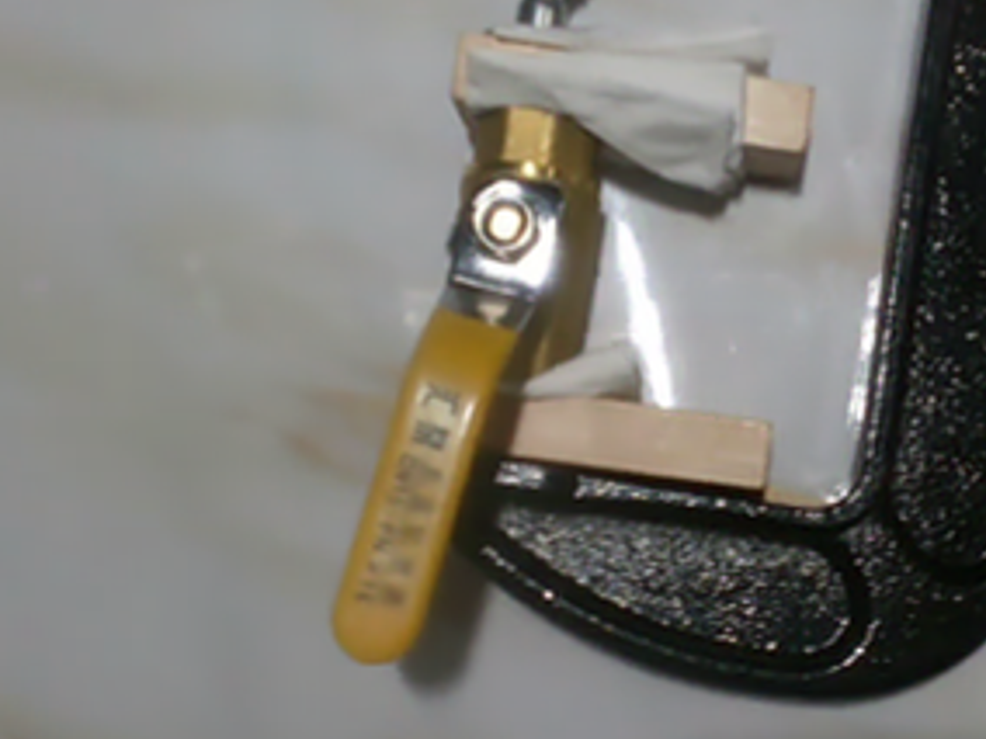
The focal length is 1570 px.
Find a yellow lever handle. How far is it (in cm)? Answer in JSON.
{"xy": [456, 372], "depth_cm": 29.2}
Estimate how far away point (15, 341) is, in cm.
35.5
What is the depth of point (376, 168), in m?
0.356
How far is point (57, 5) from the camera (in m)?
0.357
